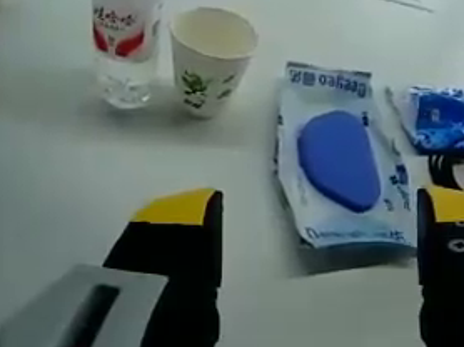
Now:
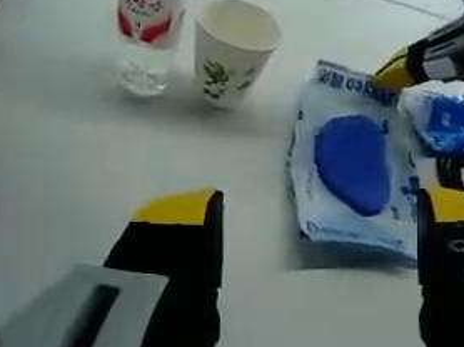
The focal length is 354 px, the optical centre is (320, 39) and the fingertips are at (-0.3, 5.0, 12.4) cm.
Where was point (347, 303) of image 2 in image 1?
[343, 302]
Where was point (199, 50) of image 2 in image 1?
[176, 61]
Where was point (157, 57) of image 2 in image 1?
[135, 70]
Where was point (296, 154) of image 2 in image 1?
[282, 161]
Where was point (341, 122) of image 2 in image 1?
[322, 120]
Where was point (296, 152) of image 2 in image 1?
[282, 159]
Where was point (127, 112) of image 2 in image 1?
[111, 126]
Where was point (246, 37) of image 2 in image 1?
[220, 46]
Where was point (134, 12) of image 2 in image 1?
[107, 27]
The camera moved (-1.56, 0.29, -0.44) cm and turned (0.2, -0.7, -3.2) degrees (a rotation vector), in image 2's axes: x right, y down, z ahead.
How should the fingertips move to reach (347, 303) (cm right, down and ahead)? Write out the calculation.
In image 1: (343, 302)
Lens distortion: too large to triangulate
Estimated depth ≈ 20.5 cm
Right of the camera ≈ 1.9 cm
Down from the camera ≈ 19.3 cm
Offset = (right, down, depth) - fingertips = (1.9, 19.3, 20.5) - (-0.3, 5.0, 12.4) = (2.2, 14.3, 8.1) cm
Is that point where the fingertips would close? no
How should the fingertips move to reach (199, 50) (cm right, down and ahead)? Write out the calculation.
In image 1: (176, 61)
Lens distortion: too large to triangulate
Estimated depth ≈ 27.8 cm
Right of the camera ≈ -10.0 cm
Down from the camera ≈ 0.9 cm
Offset = (right, down, depth) - fingertips = (-10.0, 0.9, 27.8) - (-0.3, 5.0, 12.4) = (-9.7, -4.1, 15.4) cm
Is that point where the fingertips would close? no
